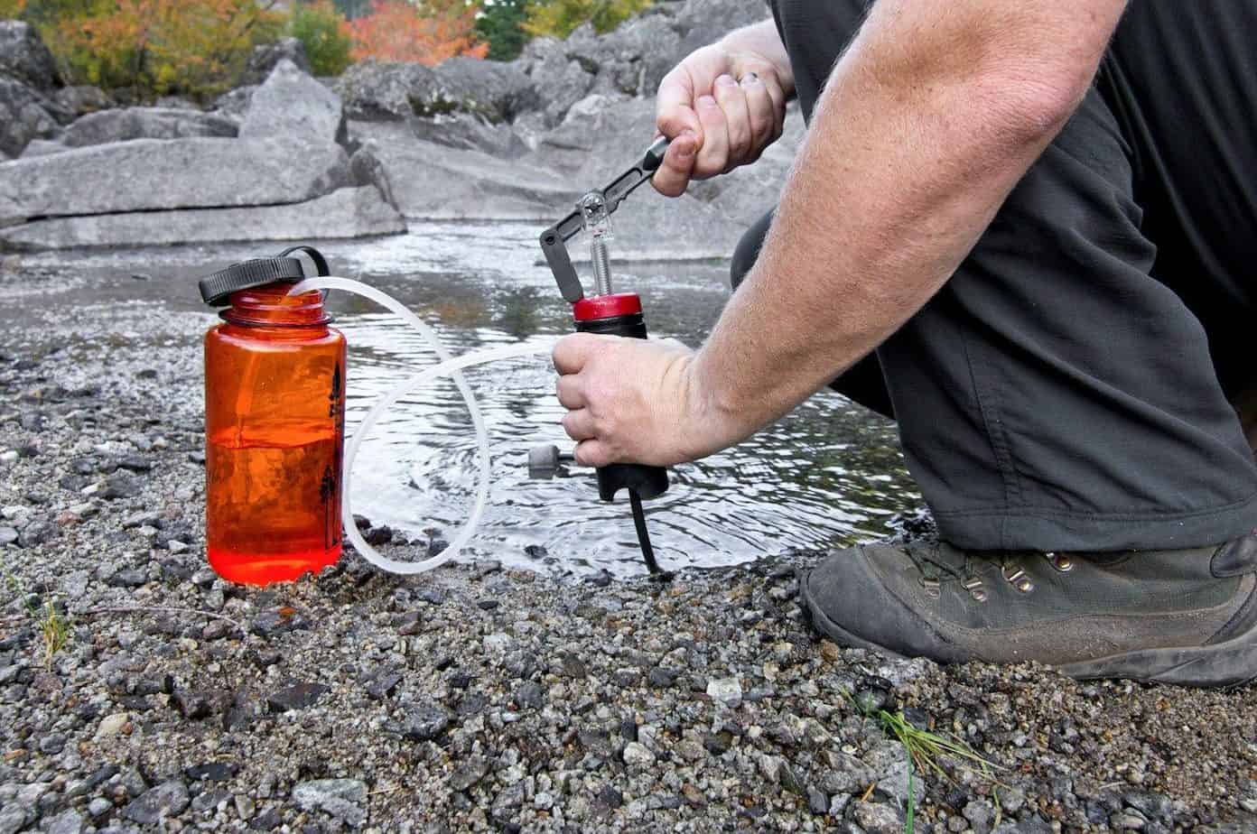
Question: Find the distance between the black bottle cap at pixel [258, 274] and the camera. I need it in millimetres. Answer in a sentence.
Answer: The estimated depth of the black bottle cap at pixel [258, 274] from the camera is 769 mm.

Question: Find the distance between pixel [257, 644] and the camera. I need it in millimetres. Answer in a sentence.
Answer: The estimated depth of pixel [257, 644] from the camera is 767 mm.

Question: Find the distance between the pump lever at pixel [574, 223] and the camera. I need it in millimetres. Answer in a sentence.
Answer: The estimated depth of the pump lever at pixel [574, 223] from the camera is 878 mm.

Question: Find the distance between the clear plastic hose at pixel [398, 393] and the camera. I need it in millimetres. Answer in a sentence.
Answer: The estimated depth of the clear plastic hose at pixel [398, 393] from the camera is 852 mm.

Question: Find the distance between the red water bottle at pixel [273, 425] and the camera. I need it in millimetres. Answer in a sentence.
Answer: The estimated depth of the red water bottle at pixel [273, 425] from the camera is 818 mm.

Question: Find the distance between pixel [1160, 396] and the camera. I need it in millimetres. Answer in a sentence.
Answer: The estimated depth of pixel [1160, 396] from the camera is 740 mm.

